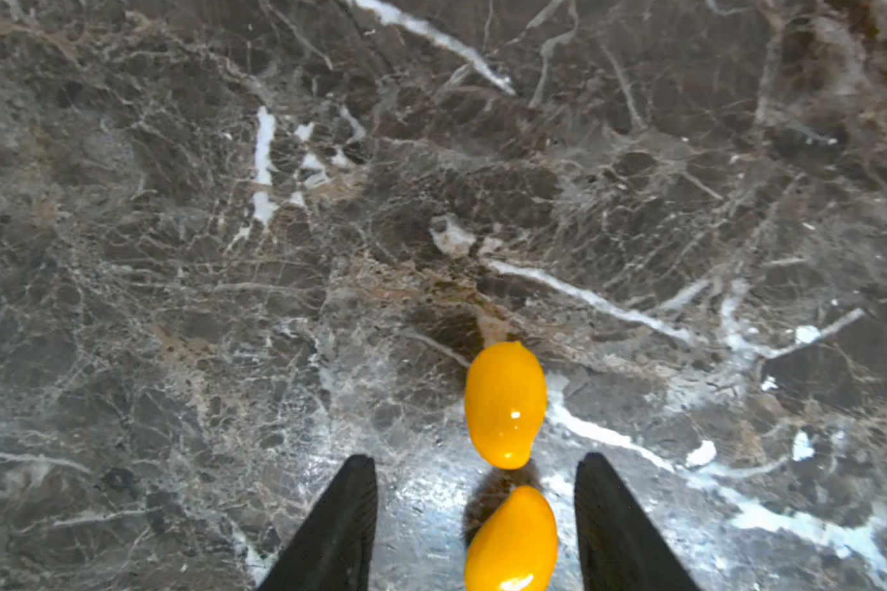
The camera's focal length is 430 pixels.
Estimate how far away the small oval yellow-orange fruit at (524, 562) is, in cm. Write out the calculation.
Physical size: about 2.6 cm
Endpoints: (478, 531), (549, 579)
Apparent size = sqrt((549 - 478)^2 + (579 - 531)^2) = 86 px
Depth = focal length * physical size / apparent size = 430 * 2.6 / 86 = 13.0 cm
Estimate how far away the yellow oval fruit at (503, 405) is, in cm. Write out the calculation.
Physical size: about 2.6 cm
Endpoints: (465, 405), (546, 405)
Apparent size = 546 - 465 = 81 px
Depth = focal length * physical size / apparent size = 430 * 2.6 / 81 = 13.8 cm
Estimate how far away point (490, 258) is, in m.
0.158
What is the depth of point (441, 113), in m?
0.159
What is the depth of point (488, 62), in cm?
16.1
